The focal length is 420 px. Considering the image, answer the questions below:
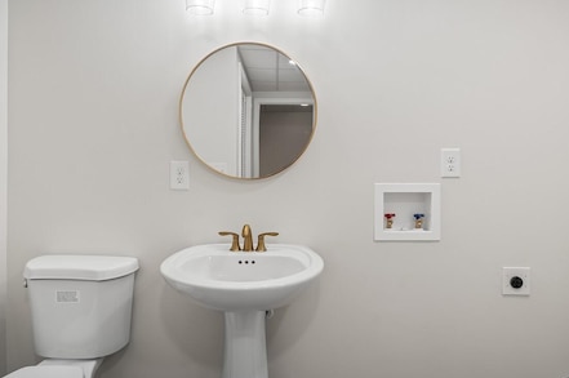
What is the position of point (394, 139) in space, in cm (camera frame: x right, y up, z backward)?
(48, 21, -180)

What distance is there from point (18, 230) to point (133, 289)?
1.87 feet

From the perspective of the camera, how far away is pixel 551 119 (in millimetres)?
1776

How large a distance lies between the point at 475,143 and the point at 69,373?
1.80 metres

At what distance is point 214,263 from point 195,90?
0.74 m

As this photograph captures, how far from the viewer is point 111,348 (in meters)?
1.74

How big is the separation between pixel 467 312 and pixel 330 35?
134 cm

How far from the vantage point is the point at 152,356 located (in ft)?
6.16

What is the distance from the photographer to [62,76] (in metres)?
1.82

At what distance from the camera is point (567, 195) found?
70.7 inches

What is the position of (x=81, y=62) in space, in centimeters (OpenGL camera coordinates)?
(-88, 55, -181)

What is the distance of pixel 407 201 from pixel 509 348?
0.77m

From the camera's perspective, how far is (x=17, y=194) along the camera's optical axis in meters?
1.85

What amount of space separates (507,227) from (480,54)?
0.75 metres

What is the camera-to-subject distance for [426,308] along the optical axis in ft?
6.05

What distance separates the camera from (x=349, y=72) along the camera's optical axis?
5.88 feet

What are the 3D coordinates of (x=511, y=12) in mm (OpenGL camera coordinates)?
(974, 759, -1757)

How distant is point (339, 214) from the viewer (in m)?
1.83
